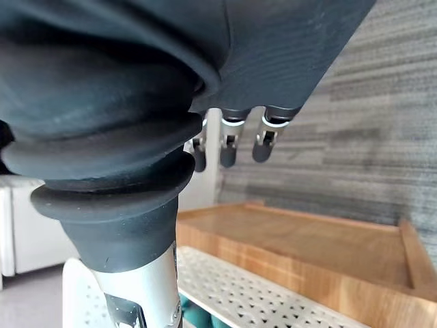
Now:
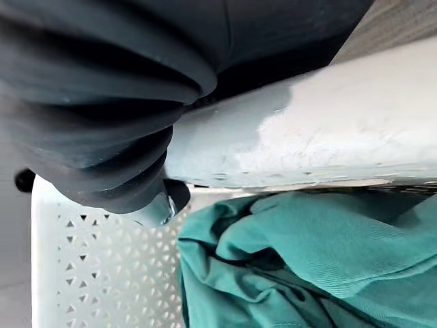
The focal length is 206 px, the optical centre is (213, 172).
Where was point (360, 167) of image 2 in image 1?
out of view
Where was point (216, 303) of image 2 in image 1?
out of view
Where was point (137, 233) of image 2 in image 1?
out of view
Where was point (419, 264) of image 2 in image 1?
out of view
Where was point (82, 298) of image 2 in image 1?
out of view
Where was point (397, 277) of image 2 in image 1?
out of view
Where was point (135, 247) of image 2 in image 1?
out of view
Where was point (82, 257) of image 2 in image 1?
out of view
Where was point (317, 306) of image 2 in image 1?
out of view
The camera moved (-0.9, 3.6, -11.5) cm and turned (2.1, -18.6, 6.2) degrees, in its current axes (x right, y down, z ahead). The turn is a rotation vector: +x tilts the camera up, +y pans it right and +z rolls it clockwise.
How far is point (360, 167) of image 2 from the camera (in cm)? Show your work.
In image 1: out of view, so can't triangulate
Depth by eye ≈ 6.3 cm
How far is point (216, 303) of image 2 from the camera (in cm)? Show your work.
In image 1: out of view, so can't triangulate
Depth by eye ≈ 13.3 cm
